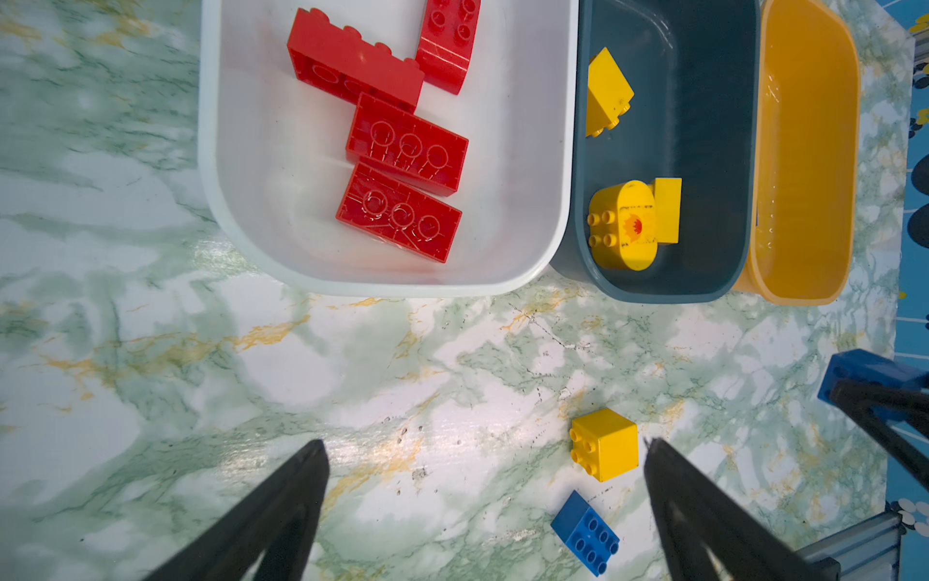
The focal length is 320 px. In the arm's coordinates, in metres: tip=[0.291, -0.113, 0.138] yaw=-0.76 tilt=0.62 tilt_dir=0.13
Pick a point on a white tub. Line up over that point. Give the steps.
White tub: at (276, 170)
Spot straight below the gripper: (400, 354)
Gap right in the image ≈ -0.068 m
Gap up in the image ≈ 0.102 m
Image right, in the arm's axes = (cos(yaw), sin(yaw)) = (cos(-0.76), sin(-0.76)) = (0.725, -0.689)
Image up, in the arm's axes = (-sin(yaw), cos(yaw)) = (0.689, 0.725)
Move = gap right · image right + gap up · image up = -0.068 · (0.725, -0.689) + 0.102 · (0.689, 0.725) = (0.021, 0.121) m
Goal = tip + move = (0.291, -0.113) + (0.021, 0.121) = (0.312, 0.008) m
Distance to move = √(0.021² + 0.121²) = 0.123 m
Lined up before moving (within 0.02 m)? 0.123 ≥ 0.02, so no
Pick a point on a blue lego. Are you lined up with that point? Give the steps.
Blue lego: at (582, 529)
Spot straight below the gripper: (400, 354)
Gap right in the image ≈ 0.132 m
Gap up in the image ≈ -0.136 m
Image right, in the arm's axes = (cos(yaw), sin(yaw)) = (cos(-0.76), sin(-0.76)) = (0.725, -0.689)
Image up, in the arm's axes = (-sin(yaw), cos(yaw)) = (0.689, 0.725)
Move = gap right · image right + gap up · image up = 0.132 · (0.725, -0.689) + (-0.136) · (0.689, 0.725) = (0.002, -0.190) m
Goal = tip + move = (0.291, -0.113) + (0.002, -0.190) = (0.293, -0.303) m
Distance to move = √(0.002² + (-0.190)²) = 0.190 m
Lined up (within 0.02 m)? 0.190 ≥ 0.02, so no
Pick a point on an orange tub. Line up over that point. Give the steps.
Orange tub: at (798, 263)
Spot straight below the gripper: (400, 354)
Gap right in the image ≈ 0.400 m
Gap up in the image ≈ 0.054 m
Image right, in the arm's axes = (cos(yaw), sin(yaw)) = (cos(-0.76), sin(-0.76)) = (0.725, -0.689)
Image up, in the arm's axes = (-sin(yaw), cos(yaw)) = (0.689, 0.725)
Move = gap right · image right + gap up · image up = 0.400 · (0.725, -0.689) + 0.054 · (0.689, 0.725) = (0.327, -0.236) m
Goal = tip + move = (0.291, -0.113) + (0.327, -0.236) = (0.618, -0.349) m
Distance to move = √(0.327² + (-0.236)²) = 0.403 m
Lined up before moving (within 0.02 m)? 0.403 ≥ 0.02, so no
